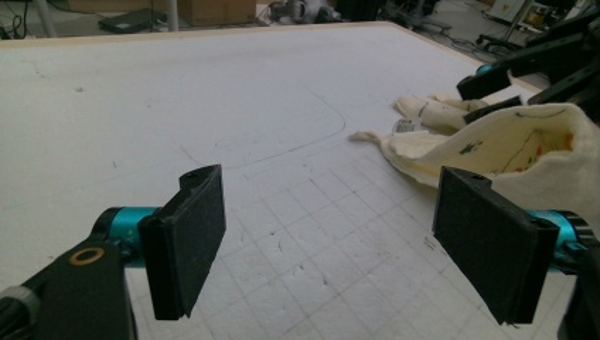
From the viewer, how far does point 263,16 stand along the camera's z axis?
2485mm

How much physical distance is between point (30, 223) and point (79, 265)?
5.23 inches

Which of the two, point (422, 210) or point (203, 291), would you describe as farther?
point (422, 210)

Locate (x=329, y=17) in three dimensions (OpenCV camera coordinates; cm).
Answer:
(21.7, -115.0, 231.1)

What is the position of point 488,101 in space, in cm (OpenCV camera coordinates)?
(23.7, -8.6, 38.3)

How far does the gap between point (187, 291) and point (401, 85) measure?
35.7cm

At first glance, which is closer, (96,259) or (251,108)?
(96,259)

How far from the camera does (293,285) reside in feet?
0.506

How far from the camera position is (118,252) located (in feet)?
0.210

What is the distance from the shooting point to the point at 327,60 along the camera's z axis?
39.0cm

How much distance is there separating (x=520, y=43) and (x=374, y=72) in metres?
3.795

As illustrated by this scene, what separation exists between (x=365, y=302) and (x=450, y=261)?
6.5cm

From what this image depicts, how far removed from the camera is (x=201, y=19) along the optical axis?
2181 millimetres

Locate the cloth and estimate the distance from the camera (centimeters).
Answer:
(510, 142), 19.8 centimeters

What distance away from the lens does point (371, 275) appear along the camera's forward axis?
16.6 cm

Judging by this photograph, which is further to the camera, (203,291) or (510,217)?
(203,291)

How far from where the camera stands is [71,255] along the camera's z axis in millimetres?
62

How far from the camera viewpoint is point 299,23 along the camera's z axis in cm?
237.2
